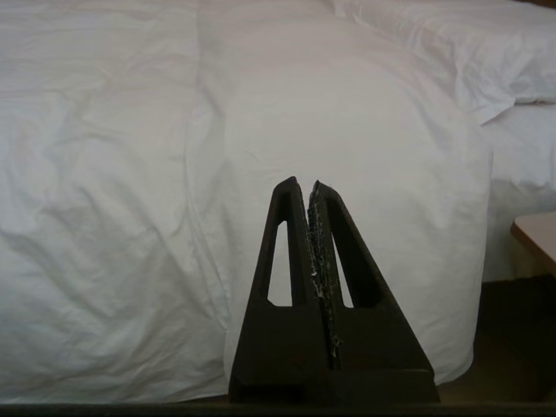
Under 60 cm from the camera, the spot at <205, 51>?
no
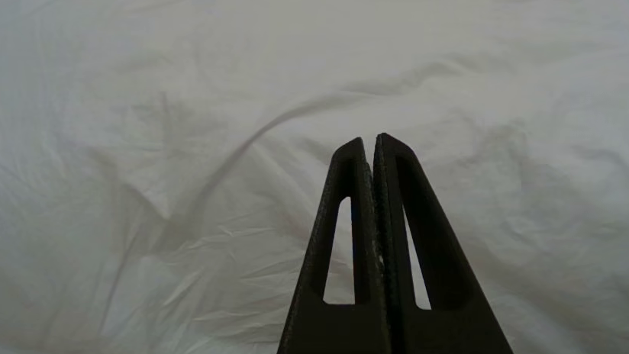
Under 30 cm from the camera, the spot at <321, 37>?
no
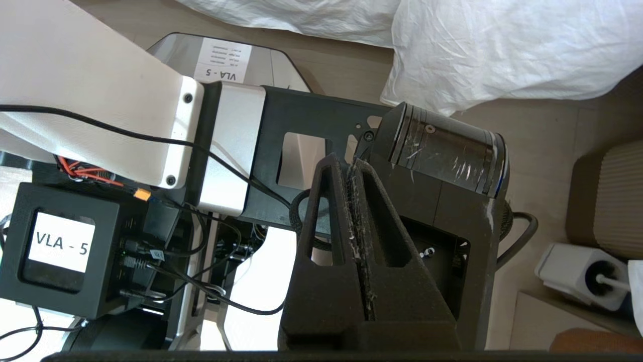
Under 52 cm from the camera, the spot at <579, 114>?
no
